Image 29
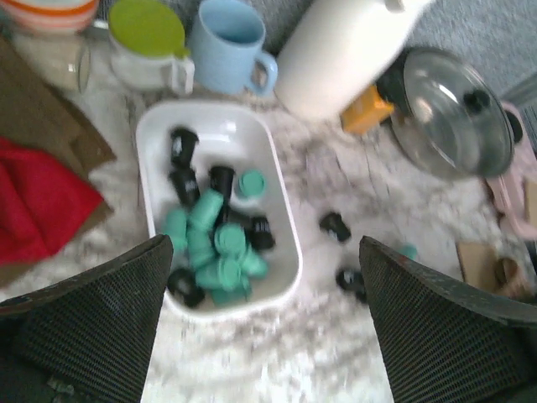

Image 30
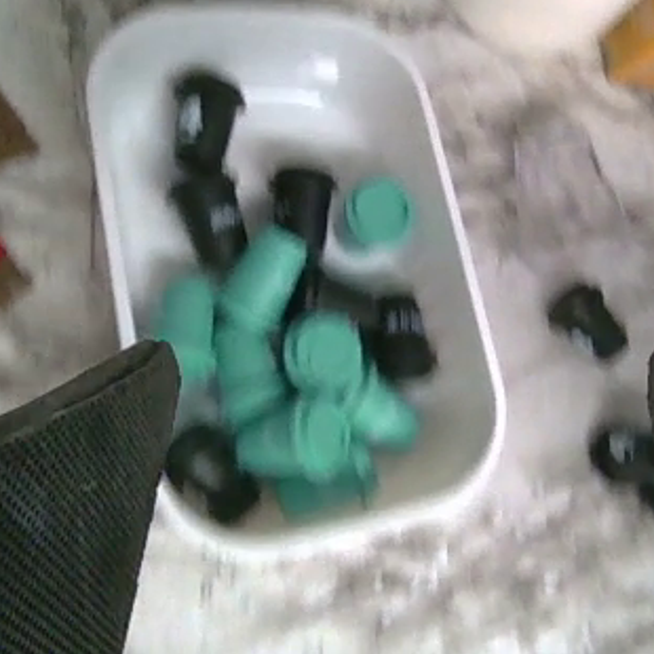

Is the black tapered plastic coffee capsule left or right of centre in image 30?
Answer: left
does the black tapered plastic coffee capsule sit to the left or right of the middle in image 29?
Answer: left
